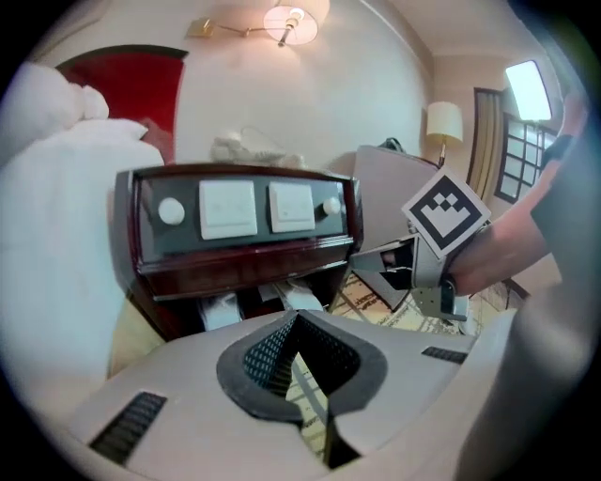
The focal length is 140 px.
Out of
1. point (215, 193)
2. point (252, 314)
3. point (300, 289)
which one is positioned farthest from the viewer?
point (300, 289)

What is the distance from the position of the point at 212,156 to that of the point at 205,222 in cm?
13.1

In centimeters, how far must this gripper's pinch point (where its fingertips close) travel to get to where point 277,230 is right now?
16.2

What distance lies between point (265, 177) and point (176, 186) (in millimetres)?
150

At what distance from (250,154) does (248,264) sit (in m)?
0.206

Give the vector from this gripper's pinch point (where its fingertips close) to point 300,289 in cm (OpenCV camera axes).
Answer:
(0.5, 12.0, 33.8)

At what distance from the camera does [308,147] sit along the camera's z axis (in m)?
0.693

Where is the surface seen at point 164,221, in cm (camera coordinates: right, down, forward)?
(-18.8, -2.2, 16.0)

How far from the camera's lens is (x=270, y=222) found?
0.249 metres

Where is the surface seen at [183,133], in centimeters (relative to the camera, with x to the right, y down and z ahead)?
(-46.6, -42.4, 41.4)

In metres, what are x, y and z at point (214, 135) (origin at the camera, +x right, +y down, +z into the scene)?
(-0.349, -0.430, 0.480)

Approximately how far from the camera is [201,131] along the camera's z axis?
1.465 feet

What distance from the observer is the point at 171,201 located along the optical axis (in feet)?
0.536

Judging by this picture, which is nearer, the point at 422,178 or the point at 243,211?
the point at 243,211

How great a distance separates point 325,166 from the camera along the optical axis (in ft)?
2.607

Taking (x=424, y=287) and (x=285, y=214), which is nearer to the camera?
(x=424, y=287)

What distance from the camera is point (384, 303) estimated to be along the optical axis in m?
0.612

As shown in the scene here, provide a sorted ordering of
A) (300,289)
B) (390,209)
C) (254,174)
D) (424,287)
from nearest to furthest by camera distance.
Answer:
(424,287) < (254,174) < (300,289) < (390,209)

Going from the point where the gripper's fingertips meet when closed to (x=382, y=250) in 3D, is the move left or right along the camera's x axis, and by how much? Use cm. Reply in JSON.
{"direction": "right", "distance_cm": 10.0}

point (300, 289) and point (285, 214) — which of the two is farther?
point (300, 289)

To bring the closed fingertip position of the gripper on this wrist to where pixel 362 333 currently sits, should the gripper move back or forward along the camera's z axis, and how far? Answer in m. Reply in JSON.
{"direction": "back", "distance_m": 0.043}

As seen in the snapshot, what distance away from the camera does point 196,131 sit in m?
0.438

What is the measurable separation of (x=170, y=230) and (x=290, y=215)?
0.201m

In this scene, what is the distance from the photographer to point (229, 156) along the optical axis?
232 millimetres

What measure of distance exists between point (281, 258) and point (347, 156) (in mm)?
879

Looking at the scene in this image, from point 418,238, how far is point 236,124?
72.9 cm

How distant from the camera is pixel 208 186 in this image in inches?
7.75
